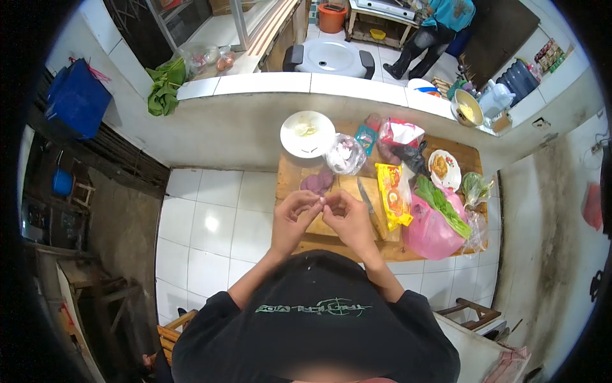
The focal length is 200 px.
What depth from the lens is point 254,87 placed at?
65.0 centimetres

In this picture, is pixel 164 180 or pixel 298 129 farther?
pixel 164 180

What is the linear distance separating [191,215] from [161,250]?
46.4 centimetres

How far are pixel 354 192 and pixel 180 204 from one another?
1449 millimetres

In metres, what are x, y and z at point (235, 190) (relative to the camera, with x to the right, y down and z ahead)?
(-0.649, -0.004, 1.460)

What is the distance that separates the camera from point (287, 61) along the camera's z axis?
76.2cm

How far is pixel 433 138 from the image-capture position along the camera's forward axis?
2.683 ft

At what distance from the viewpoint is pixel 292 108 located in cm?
75.7

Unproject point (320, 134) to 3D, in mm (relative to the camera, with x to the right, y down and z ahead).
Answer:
(12, -225, 768)

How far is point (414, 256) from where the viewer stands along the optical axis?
69.3 cm

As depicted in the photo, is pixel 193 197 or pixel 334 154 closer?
pixel 334 154

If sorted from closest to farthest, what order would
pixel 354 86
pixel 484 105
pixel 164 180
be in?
pixel 354 86
pixel 484 105
pixel 164 180

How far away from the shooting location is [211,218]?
4.486ft

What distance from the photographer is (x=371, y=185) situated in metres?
0.711

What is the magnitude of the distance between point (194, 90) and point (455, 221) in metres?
1.208

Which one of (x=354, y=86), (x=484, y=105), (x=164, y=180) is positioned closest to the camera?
(x=354, y=86)

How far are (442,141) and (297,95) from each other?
741 mm

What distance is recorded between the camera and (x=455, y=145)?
33.21 inches

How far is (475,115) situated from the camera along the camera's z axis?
25.87 inches

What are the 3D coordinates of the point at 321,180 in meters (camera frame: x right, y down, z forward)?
(0.015, -0.037, 0.686)

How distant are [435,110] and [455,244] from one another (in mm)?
556

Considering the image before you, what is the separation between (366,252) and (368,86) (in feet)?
2.093

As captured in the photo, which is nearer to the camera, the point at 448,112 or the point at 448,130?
the point at 448,112
